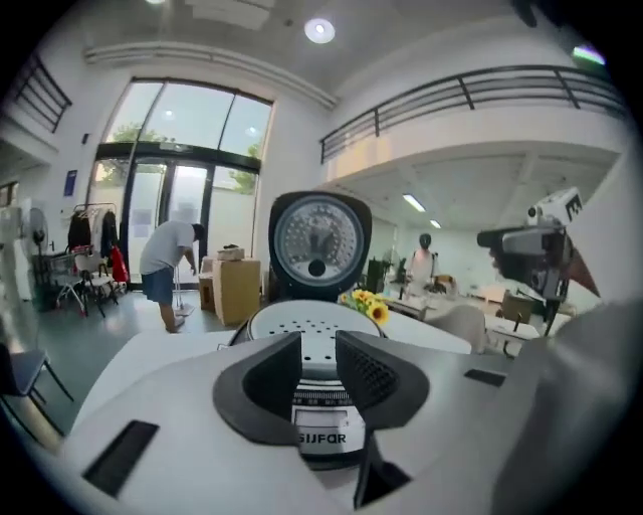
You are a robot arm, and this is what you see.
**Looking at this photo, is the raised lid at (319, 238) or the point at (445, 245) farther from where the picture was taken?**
The point at (445, 245).

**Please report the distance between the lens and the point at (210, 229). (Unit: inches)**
About 102 inches.

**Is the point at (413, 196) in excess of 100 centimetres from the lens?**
Yes.

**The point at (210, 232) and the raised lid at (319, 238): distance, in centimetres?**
About 306 centimetres.

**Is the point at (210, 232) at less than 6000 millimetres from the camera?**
Yes.

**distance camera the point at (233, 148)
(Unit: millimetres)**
About 2535 millimetres.

